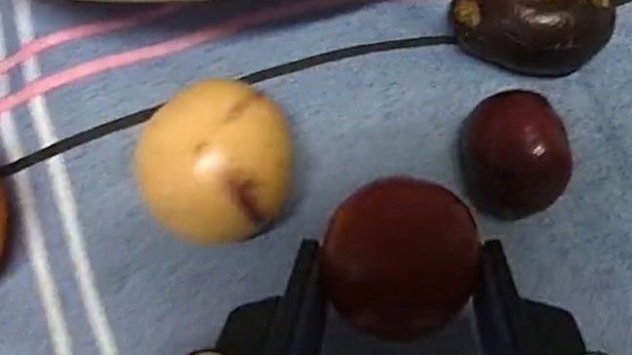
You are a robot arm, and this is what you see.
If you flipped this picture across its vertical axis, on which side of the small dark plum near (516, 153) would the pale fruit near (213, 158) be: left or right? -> Right
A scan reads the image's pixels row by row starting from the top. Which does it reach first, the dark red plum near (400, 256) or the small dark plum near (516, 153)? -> The small dark plum
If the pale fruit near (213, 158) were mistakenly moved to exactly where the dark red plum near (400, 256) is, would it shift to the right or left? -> Right
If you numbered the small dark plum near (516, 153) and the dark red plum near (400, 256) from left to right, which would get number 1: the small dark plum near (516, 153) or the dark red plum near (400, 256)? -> The dark red plum
